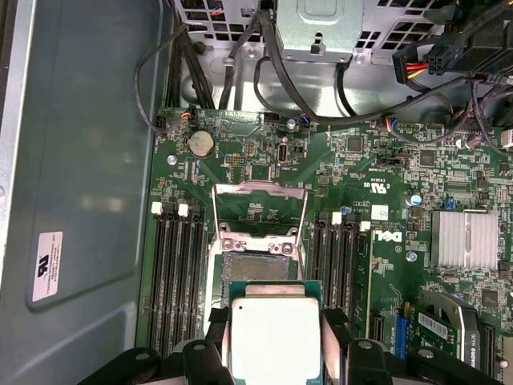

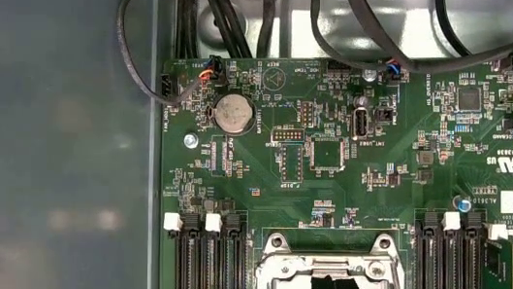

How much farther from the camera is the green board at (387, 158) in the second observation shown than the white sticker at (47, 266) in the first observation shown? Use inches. 2in
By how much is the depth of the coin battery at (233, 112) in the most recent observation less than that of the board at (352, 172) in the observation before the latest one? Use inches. 2in
